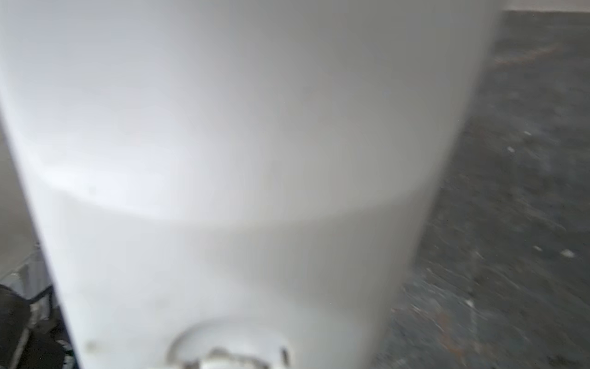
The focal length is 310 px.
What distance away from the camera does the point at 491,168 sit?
1.177 ft

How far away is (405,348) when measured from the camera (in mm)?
262

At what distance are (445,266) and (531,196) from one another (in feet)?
0.32

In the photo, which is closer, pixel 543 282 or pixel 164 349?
pixel 164 349

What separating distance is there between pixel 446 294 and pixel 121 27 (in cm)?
30.6

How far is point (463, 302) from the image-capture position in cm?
27.7

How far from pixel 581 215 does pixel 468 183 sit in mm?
79

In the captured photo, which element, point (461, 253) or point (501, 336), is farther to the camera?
point (461, 253)

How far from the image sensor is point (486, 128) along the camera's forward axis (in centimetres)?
39.5

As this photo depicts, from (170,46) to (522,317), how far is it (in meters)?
0.31

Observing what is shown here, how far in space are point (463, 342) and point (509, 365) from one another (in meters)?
0.03

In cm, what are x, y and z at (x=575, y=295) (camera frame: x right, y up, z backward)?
(19.4, -7.6, -26.6)

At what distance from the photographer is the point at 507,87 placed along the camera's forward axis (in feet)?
1.41

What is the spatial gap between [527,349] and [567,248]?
0.286ft

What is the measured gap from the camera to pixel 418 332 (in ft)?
0.88

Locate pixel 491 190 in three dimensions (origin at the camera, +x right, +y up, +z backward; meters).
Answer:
(0.178, -0.009, -0.341)

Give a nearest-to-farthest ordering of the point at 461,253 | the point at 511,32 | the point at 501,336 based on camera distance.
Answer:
1. the point at 501,336
2. the point at 461,253
3. the point at 511,32

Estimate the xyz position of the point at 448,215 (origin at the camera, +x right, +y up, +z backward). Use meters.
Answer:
(0.141, -0.030, -0.335)

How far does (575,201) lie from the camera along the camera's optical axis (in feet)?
1.03

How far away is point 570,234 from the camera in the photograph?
297 millimetres

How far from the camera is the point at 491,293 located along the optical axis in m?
0.28

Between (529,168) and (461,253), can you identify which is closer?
(461,253)

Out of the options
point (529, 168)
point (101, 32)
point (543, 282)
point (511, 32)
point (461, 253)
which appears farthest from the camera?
point (511, 32)
